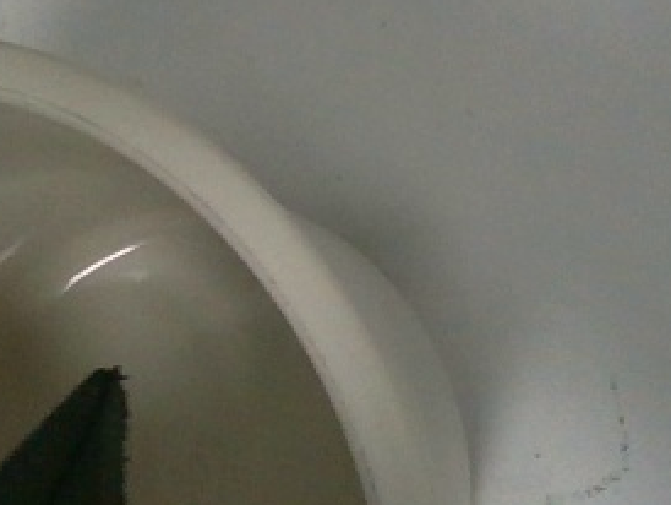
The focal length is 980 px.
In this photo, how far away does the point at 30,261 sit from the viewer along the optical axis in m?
0.160

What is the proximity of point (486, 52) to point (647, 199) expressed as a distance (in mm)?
35

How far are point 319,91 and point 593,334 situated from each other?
5.9 centimetres

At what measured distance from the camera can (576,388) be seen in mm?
153

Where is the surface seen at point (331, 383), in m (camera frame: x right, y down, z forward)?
(0.000, 0.010, 0.075)

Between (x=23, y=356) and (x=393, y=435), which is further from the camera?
(x=23, y=356)

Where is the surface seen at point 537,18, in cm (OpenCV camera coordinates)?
(3.3, -3.8, 15.7)

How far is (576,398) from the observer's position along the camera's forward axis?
153mm

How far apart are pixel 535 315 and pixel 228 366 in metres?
0.050

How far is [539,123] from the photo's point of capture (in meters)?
0.156

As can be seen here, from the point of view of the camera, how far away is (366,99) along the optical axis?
161 mm

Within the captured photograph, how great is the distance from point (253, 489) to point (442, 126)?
0.066 meters

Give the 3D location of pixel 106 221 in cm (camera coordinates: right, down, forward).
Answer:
(-3.8, -0.5, 16.1)

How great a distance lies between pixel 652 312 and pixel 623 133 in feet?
0.092

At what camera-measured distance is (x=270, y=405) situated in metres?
0.160

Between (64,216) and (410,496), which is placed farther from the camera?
(64,216)

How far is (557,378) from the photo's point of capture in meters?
0.153

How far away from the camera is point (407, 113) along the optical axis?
0.160 m

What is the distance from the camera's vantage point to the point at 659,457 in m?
0.150

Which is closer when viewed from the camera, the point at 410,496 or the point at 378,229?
the point at 410,496

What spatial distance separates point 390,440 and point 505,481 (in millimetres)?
84
